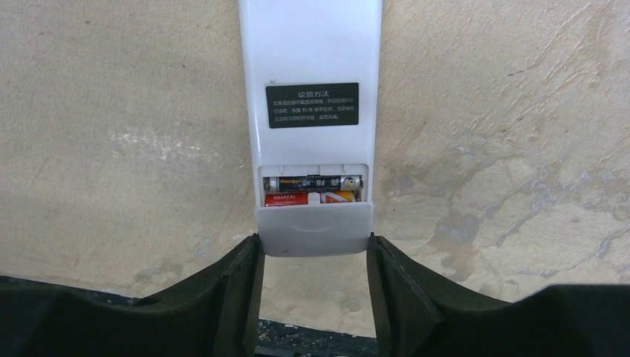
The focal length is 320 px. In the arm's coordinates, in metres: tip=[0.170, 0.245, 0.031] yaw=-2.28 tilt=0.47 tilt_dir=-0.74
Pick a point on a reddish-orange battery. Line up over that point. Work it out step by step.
Reddish-orange battery: at (276, 198)
Spot straight below the gripper: (316, 240)
Error right in the picture ~ -0.018 m
Error up in the picture ~ 0.019 m
Picture right, in the arm's axes = (cos(yaw), sin(yaw)) = (cos(-2.28), sin(-2.28)) = (-0.651, -0.759)
Picture up, in the arm's axes = (-sin(yaw), cos(yaw)) = (0.759, -0.651)
Move = error right * picture right + error up * picture up = -0.018 * (-0.651, -0.759) + 0.019 * (0.759, -0.651) = (0.026, 0.001) m
New position = tip + move = (0.170, 0.245) + (0.026, 0.001) = (0.196, 0.246) m
Distance to move = sqrt(0.026**2 + 0.001**2) = 0.026 m
Already lined up (within 0.02 m)? 0.026 >= 0.02, so no
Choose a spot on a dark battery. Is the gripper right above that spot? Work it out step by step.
Dark battery: at (313, 182)
Spot straight below the gripper: (316, 240)
Error right in the picture ~ -0.001 m
Error up in the picture ~ 0.027 m
Picture right, in the arm's axes = (cos(yaw), sin(yaw)) = (cos(-2.28), sin(-2.28)) = (-0.651, -0.759)
Picture up, in the arm's axes = (-sin(yaw), cos(yaw)) = (0.759, -0.651)
Move = error right * picture right + error up * picture up = -0.001 * (-0.651, -0.759) + 0.027 * (0.759, -0.651) = (0.021, -0.017) m
New position = tip + move = (0.170, 0.245) + (0.021, -0.017) = (0.191, 0.228) m
Distance to move = sqrt(0.021**2 + (-0.017)**2) = 0.027 m
Lined up (within 0.02 m)? 0.027 >= 0.02, so no
